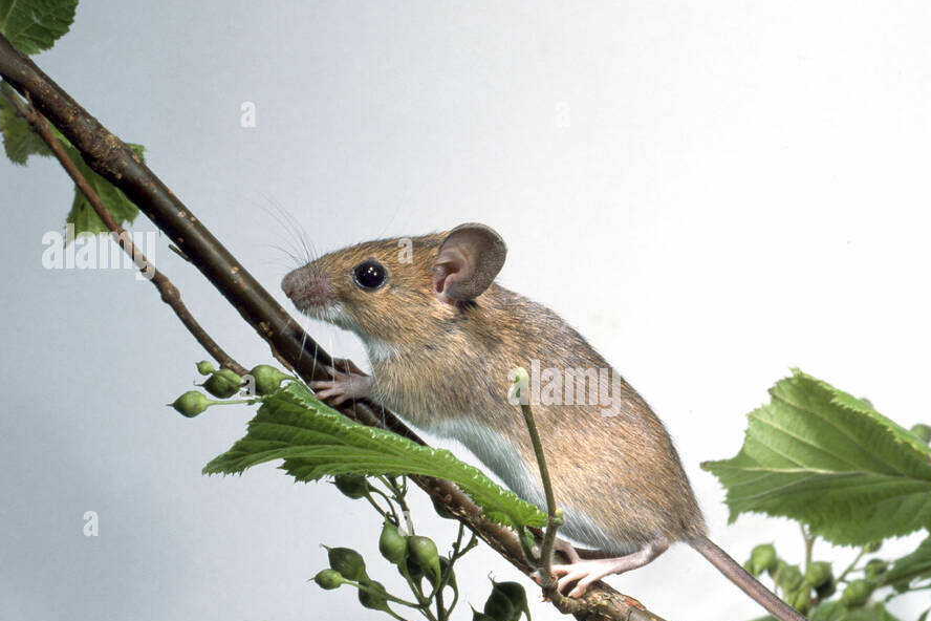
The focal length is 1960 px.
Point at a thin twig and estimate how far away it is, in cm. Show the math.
Position in the image: (123, 236)
Endpoints: (7, 83), (239, 376)
Apparent size = √((239 − 7)² + (376 − 83)²) = 374 px
Real size ≈ 5.9 cm
Depth = focal length × real size ÷ apparent size = 1960 × 5.9 ÷ 374 = 30.9 cm
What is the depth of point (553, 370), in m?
0.36
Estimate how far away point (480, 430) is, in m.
0.36
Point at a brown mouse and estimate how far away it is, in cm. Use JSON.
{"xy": [476, 409], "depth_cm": 35.7}
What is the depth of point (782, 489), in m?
0.37
